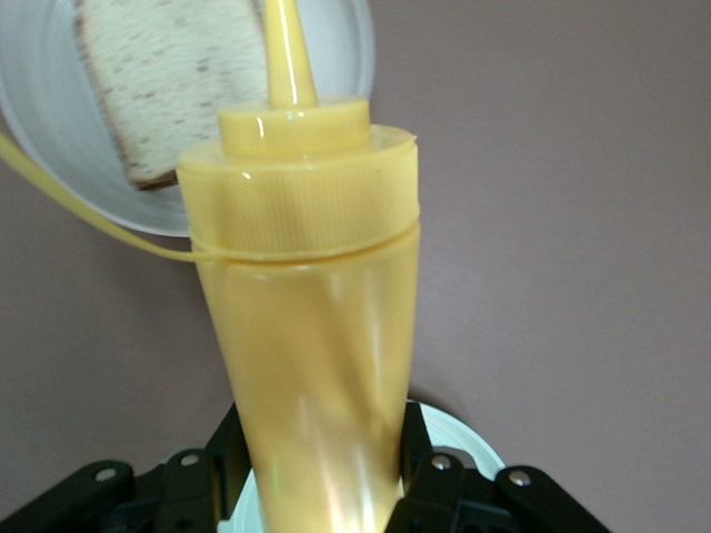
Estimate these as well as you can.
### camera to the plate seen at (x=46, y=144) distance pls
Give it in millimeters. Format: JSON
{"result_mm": 235}

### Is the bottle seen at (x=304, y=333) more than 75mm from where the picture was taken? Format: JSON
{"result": true}

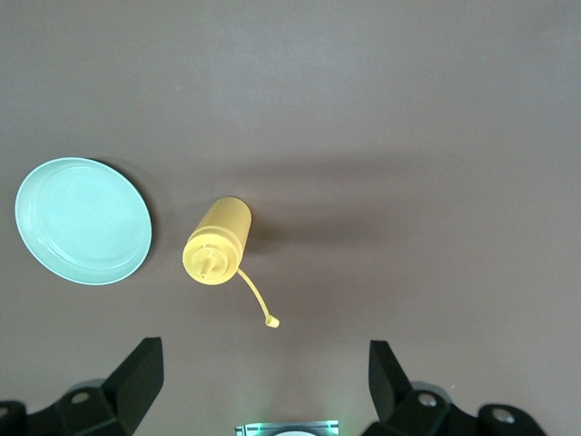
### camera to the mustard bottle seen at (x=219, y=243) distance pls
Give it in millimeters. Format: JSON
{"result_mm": 377}

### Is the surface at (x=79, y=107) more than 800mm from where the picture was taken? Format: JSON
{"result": false}

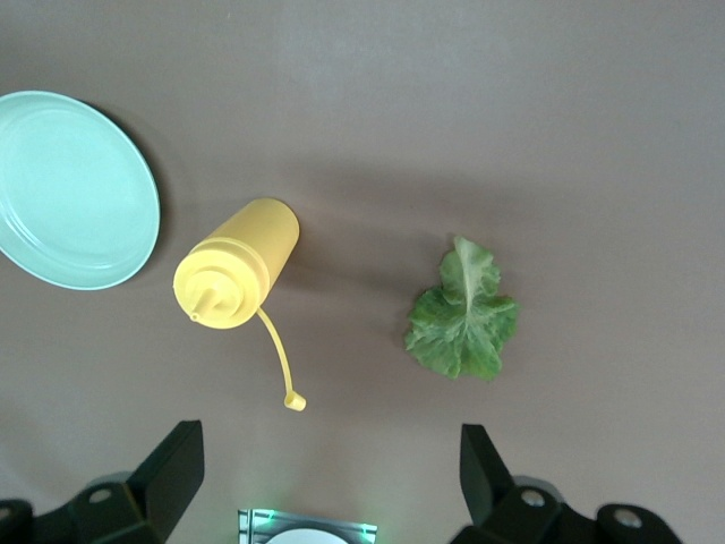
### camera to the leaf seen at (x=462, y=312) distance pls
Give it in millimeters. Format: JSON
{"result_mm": 463}

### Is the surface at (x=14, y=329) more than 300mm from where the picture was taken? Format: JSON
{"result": true}

